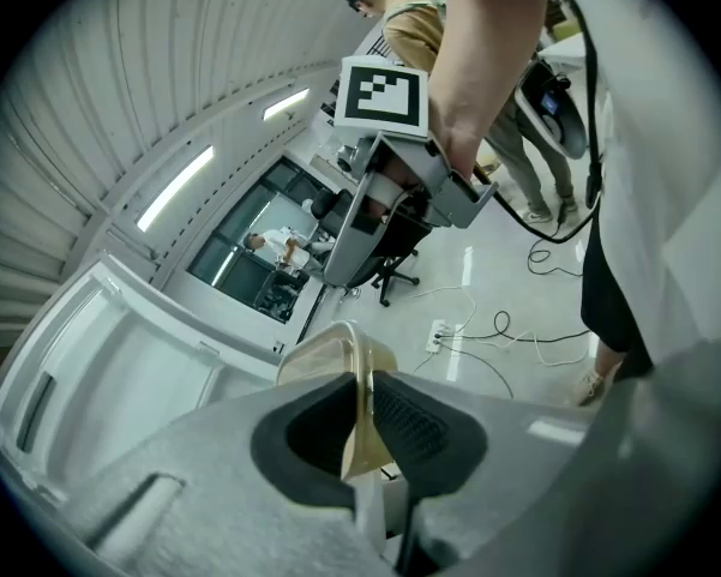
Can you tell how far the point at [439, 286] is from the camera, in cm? Its depth is about 128.7 cm.
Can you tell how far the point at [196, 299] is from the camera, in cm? Its depth is about 289.7 cm.
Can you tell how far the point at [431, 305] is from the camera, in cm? Its depth is about 126.5 cm.
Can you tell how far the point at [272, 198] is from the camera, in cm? Its depth is about 383.5 cm.
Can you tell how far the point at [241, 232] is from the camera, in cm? Its depth is about 353.6 cm.
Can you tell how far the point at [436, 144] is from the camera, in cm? Its depth is about 9.7 cm.
